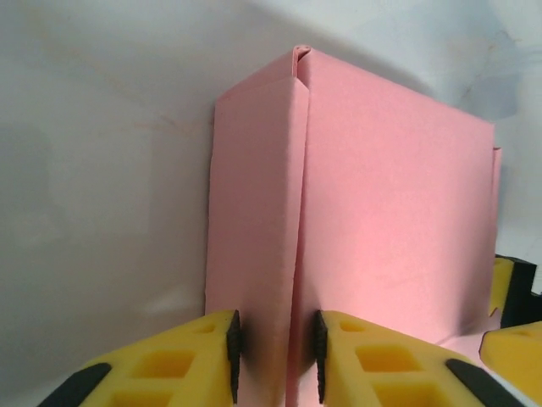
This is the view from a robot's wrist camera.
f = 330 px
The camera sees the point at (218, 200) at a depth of 10cm.
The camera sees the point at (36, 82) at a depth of 8cm.
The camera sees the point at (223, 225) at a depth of 10cm.
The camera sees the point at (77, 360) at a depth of 9cm.
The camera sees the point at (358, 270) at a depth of 10cm.
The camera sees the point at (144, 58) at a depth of 9cm.
